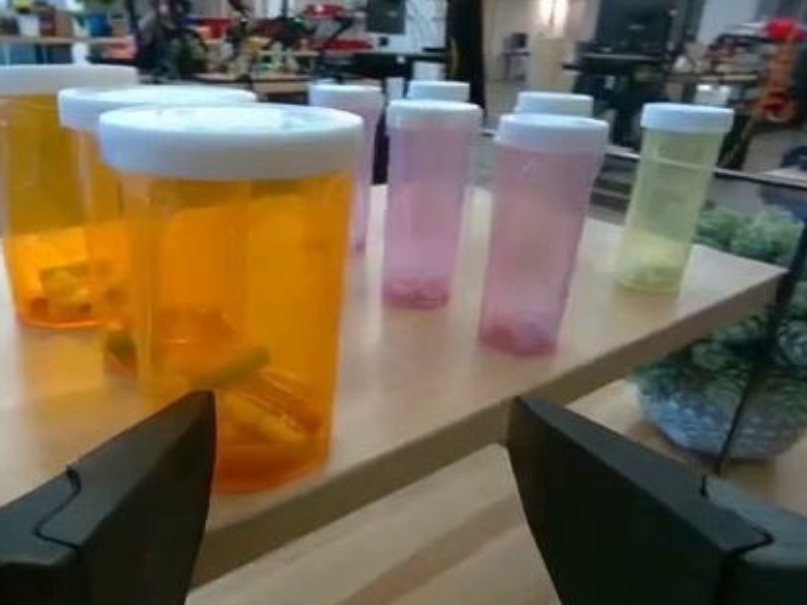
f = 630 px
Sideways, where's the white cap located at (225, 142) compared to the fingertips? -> Around 2.4 centimetres left.
